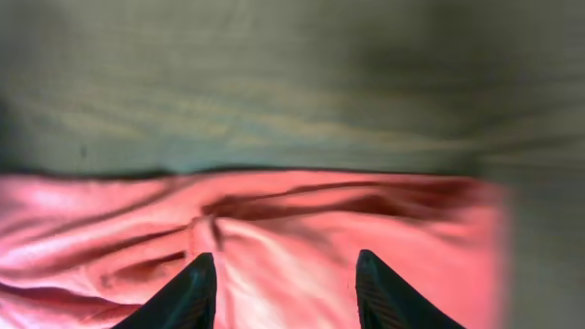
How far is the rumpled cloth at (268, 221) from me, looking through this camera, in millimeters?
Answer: 239
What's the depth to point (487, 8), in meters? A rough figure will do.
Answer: 0.23
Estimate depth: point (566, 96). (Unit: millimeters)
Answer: 233
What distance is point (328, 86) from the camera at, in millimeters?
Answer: 240
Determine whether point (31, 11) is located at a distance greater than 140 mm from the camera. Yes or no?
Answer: Yes.
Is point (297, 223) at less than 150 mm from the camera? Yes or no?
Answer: No.
